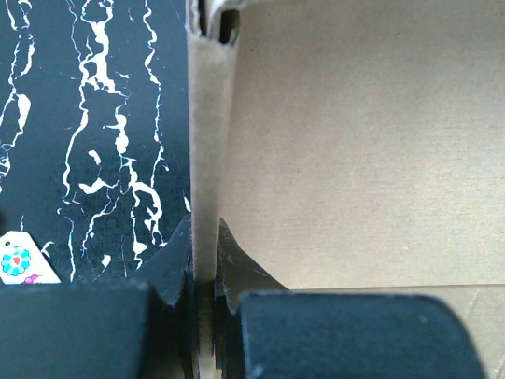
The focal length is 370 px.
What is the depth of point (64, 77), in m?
0.257
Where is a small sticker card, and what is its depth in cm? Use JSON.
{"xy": [18, 259], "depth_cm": 21.6}
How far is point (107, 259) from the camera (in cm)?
21.8
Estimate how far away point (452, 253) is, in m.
0.191
